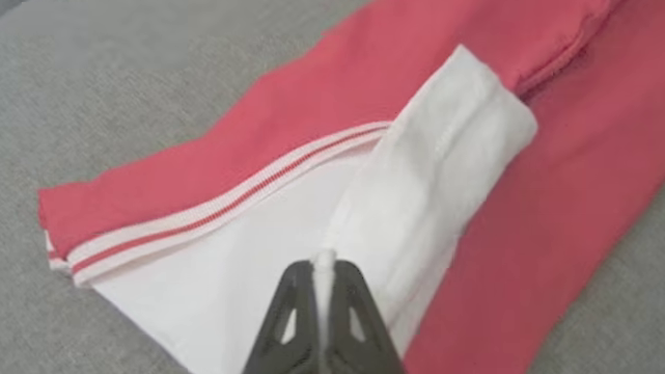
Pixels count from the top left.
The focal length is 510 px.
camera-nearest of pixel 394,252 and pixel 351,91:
pixel 394,252
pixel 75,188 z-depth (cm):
21
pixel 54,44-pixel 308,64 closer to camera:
pixel 308,64
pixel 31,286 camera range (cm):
20
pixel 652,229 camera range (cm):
20
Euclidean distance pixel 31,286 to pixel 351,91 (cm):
16
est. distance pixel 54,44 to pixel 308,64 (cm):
16
